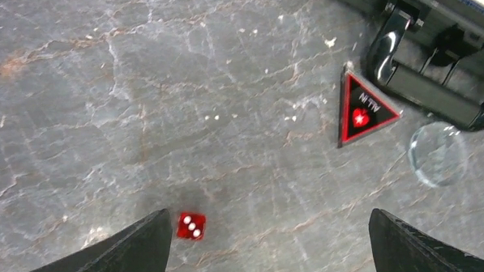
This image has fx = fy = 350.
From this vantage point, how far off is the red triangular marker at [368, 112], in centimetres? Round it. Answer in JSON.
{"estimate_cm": 29}

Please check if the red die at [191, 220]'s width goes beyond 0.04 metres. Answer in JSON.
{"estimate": false}

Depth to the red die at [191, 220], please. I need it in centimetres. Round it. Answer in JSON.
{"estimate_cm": 23}

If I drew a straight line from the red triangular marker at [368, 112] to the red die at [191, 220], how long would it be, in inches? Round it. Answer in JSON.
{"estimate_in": 7}

